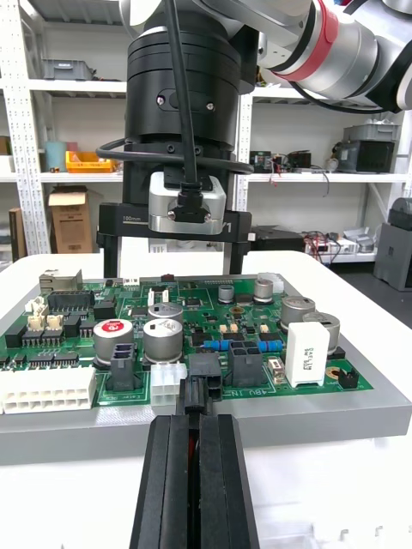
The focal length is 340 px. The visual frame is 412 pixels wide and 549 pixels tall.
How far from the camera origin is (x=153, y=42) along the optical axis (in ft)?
0.806

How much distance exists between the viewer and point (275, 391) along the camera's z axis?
144 mm

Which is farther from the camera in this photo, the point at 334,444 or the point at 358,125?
the point at 358,125

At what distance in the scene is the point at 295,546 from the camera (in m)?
0.151

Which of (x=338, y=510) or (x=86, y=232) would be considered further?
(x=86, y=232)

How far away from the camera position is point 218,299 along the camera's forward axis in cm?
22.7

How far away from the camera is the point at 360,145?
2406 millimetres

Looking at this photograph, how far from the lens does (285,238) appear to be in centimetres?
252.9

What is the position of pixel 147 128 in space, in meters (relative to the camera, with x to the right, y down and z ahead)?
(-0.042, -0.110, 0.254)

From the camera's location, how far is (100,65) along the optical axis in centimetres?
231.8

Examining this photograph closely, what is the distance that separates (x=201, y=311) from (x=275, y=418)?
95 mm

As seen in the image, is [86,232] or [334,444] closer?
[334,444]

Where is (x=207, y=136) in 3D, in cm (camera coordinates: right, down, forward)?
(0.3, -10.5, 25.9)

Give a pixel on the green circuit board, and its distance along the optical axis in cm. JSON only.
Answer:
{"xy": [257, 330], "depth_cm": 19.2}

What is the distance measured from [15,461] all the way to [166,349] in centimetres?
7.1

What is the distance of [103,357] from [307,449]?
3.92 inches

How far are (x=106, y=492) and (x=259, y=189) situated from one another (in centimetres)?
277.2

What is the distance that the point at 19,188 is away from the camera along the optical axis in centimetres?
217.8
